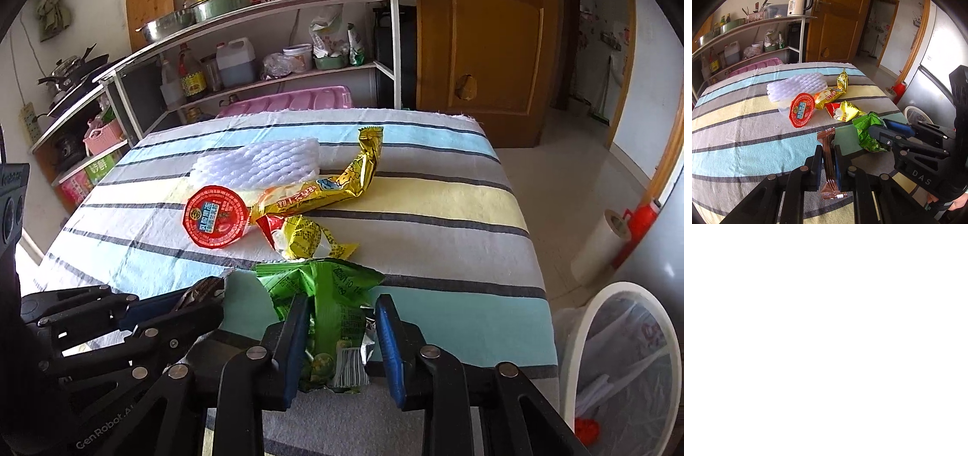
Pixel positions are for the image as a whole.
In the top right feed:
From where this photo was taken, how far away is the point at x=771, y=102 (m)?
0.167 m
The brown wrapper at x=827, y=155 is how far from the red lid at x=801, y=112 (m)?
0.063 m
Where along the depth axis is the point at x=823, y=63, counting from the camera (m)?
0.301 m
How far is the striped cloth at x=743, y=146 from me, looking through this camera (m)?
0.108 m
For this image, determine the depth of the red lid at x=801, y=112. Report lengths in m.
0.133 m
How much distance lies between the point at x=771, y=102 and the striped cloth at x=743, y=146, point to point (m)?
0.091 m
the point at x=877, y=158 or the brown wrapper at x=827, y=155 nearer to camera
the brown wrapper at x=827, y=155
